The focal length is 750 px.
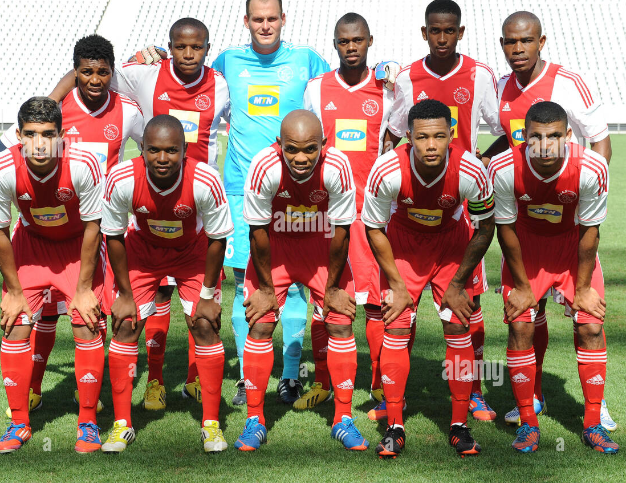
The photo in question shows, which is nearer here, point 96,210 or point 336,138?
point 96,210

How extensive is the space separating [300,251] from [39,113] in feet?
5.58

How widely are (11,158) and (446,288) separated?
2671mm

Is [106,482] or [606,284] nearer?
[106,482]

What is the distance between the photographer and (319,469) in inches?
157

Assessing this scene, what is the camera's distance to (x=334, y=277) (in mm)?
4406

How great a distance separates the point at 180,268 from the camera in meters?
4.56

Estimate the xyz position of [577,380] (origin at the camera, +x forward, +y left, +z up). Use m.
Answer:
(5.50, -1.95, -1.02)

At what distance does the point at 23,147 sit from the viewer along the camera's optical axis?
14.1 feet

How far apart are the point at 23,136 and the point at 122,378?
4.93ft

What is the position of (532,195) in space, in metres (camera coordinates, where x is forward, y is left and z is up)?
(4.33, -1.27, 0.27)

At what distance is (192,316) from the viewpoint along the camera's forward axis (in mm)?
4449

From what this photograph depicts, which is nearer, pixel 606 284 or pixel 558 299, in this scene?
pixel 558 299

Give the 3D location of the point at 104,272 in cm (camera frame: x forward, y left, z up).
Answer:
(467, 131, -20)

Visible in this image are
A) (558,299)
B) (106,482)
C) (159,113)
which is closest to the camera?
(106,482)

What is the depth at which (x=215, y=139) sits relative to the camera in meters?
5.54

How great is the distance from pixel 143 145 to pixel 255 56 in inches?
66.2

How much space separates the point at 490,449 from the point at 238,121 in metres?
2.89

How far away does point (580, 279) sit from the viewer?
4309 mm

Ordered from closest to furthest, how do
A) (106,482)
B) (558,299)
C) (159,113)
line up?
(106,482) < (558,299) < (159,113)

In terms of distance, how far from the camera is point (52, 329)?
16.2 ft

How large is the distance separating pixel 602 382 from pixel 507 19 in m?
2.46

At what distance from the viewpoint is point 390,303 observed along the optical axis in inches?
172
